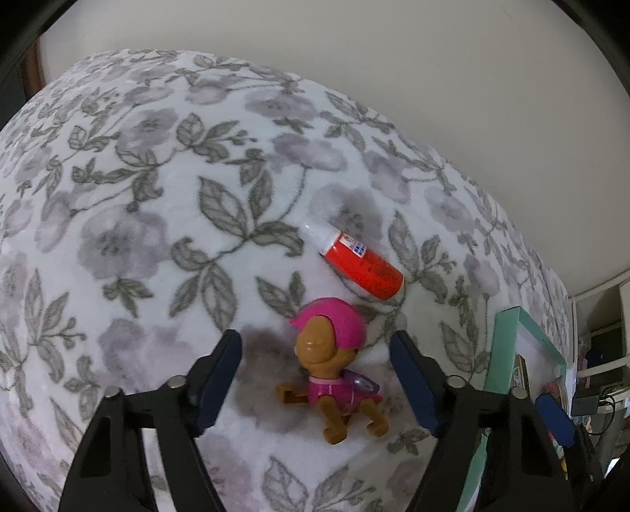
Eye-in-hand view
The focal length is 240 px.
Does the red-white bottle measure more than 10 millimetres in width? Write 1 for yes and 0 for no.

1

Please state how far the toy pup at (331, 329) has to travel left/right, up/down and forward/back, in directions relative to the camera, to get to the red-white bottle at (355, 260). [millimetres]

17 millimetres right, then 33 millimetres up, then 37 millimetres forward

